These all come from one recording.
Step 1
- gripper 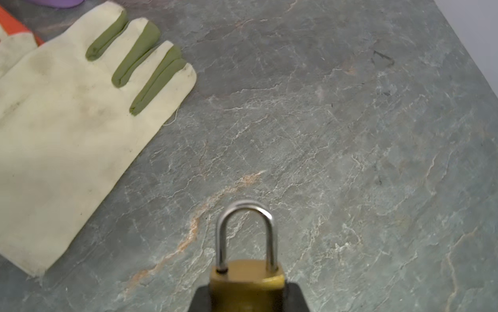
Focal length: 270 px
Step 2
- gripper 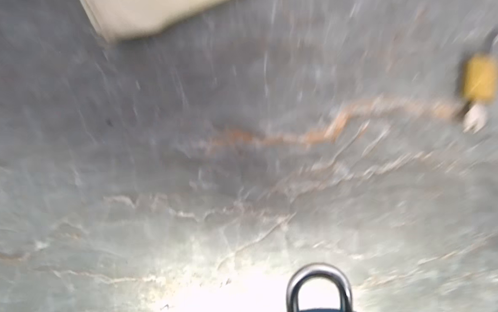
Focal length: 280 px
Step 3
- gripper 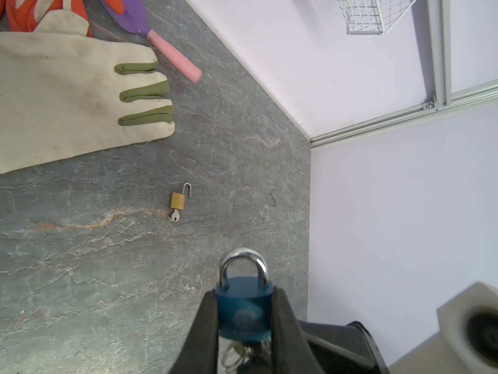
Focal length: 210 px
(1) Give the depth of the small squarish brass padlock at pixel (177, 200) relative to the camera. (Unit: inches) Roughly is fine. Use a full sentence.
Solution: The small squarish brass padlock at pixel (177, 200) has a depth from the camera of 14 inches.
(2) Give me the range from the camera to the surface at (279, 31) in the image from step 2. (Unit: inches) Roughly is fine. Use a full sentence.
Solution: The surface at (279, 31) in the image from step 2 sits 7 inches from the camera.
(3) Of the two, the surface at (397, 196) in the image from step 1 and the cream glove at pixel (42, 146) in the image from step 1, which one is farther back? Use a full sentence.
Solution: Of the surface at (397, 196) in the image from step 1 and the cream glove at pixel (42, 146) in the image from step 1, the more remote from the camera is the surface at (397, 196) in the image from step 1.
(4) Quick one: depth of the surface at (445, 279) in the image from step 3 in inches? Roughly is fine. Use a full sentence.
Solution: The surface at (445, 279) in the image from step 3 sits 21 inches from the camera.
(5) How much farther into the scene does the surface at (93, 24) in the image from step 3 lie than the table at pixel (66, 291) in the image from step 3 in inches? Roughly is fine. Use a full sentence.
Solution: Relative to the table at pixel (66, 291) in the image from step 3, the surface at (93, 24) in the image from step 3 is further back by 2 inches.
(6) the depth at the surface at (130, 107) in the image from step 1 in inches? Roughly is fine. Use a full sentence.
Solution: The surface at (130, 107) in the image from step 1 is at a depth of 11 inches.
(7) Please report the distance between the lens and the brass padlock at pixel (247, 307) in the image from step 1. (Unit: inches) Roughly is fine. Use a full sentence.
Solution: The photo places the brass padlock at pixel (247, 307) in the image from step 1 at a depth of 3 inches.
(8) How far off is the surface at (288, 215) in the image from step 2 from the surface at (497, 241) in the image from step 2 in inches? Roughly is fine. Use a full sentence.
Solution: Measured point to point, the surface at (497, 241) in the image from step 2 and the surface at (288, 215) in the image from step 2 are 6 inches apart.
